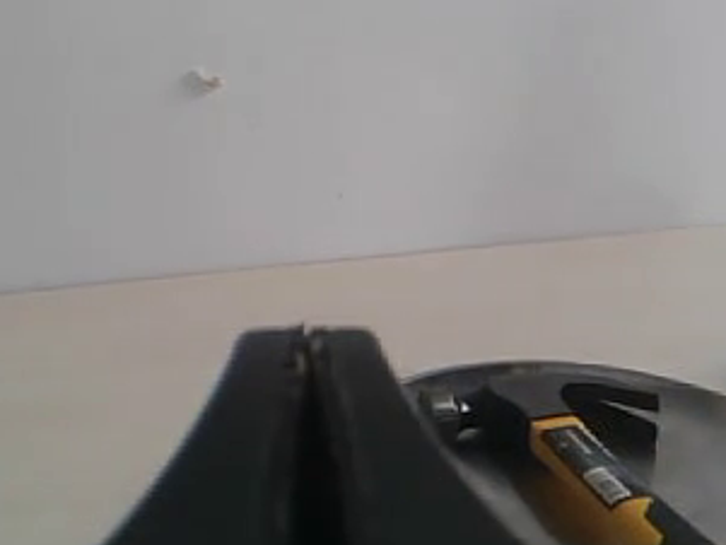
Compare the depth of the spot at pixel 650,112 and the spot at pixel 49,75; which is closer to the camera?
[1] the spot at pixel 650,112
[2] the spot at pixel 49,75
[2] the spot at pixel 49,75
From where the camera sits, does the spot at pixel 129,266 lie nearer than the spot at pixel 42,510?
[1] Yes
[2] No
[2] No
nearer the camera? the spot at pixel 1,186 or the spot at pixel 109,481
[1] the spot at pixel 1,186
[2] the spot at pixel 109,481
[2] the spot at pixel 109,481
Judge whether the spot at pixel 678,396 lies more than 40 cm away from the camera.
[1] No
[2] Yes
[2] Yes
